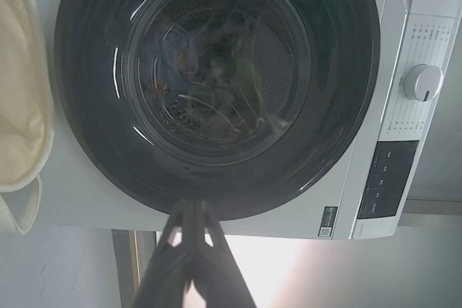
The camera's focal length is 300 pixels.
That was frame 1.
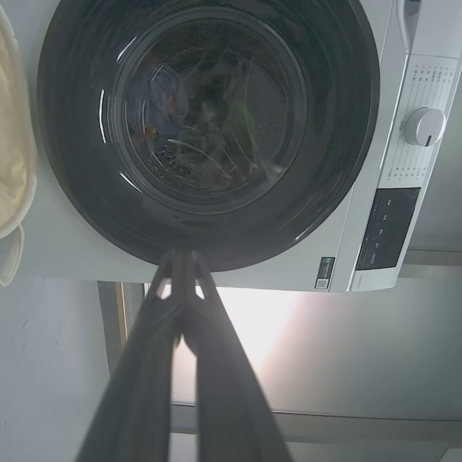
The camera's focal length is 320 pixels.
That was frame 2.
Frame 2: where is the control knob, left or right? Right
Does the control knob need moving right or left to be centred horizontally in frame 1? Left
